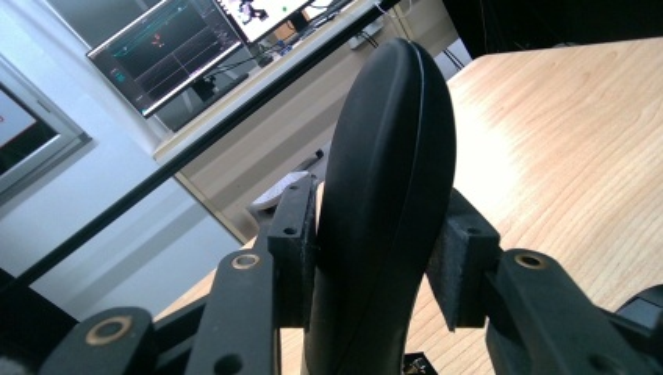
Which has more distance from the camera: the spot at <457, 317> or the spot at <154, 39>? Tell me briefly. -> That's the spot at <154, 39>.
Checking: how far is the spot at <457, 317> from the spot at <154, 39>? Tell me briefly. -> That's roughly 188.8 centimetres.
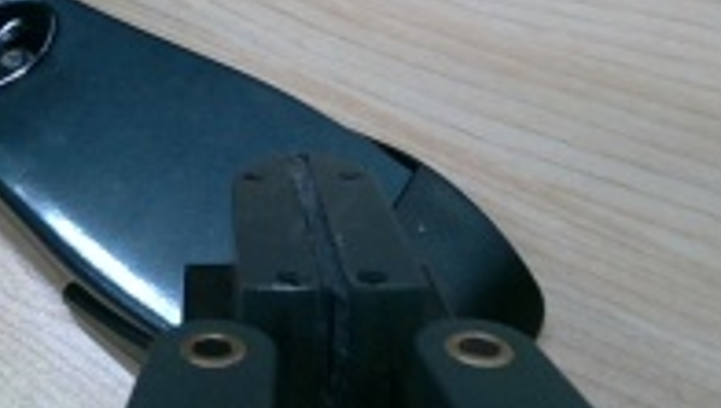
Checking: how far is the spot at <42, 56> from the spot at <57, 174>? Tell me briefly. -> That's roughly 2.8 centimetres.
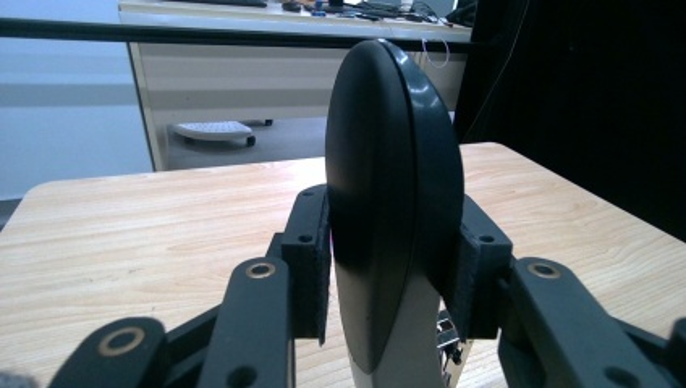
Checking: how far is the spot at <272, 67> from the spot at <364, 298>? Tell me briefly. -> That's roughly 149.2 centimetres.
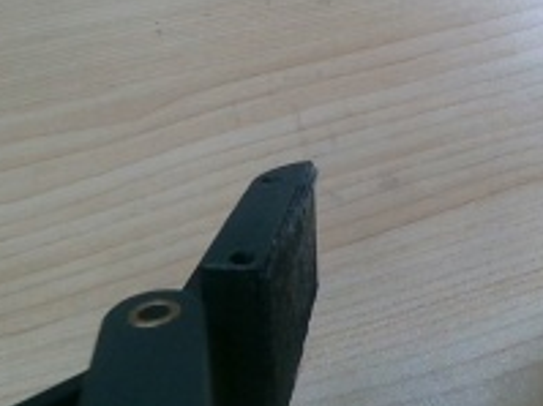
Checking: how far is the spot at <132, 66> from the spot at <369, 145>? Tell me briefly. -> That's roughly 9.6 centimetres.
